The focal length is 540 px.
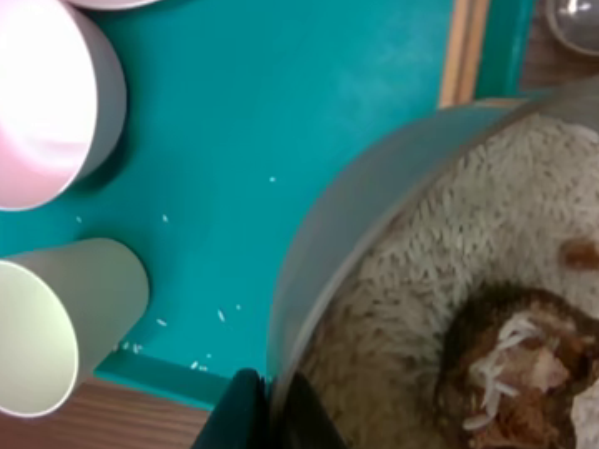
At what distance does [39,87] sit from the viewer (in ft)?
0.98

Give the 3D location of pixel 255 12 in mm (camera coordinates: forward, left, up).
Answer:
(267, 22, 107)

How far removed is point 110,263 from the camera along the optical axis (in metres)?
0.29

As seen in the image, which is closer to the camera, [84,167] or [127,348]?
[84,167]

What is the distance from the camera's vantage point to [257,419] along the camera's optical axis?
0.256ft

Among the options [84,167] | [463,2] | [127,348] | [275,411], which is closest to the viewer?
[275,411]

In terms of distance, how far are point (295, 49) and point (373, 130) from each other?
5.6 centimetres

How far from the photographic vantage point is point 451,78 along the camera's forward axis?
250 millimetres

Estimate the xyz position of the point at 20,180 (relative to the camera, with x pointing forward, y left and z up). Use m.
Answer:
(0.290, 0.155, 0.024)

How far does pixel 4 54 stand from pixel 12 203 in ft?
0.28

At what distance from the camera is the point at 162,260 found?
0.31 metres

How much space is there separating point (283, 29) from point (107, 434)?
0.925ft

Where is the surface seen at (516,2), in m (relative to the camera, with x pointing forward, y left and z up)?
(0.231, -0.092, 0.095)

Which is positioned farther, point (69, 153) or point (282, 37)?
point (69, 153)

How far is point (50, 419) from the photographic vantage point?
367mm

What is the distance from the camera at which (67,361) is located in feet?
0.92

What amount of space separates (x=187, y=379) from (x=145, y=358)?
1.23 inches

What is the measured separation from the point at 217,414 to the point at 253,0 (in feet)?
0.77

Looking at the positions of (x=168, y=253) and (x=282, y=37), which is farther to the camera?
(x=168, y=253)

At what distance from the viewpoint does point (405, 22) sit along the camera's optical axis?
251mm

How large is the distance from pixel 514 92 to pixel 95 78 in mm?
190

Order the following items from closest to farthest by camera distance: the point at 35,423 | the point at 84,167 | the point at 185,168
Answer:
the point at 84,167
the point at 185,168
the point at 35,423

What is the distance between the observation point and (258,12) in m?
0.27
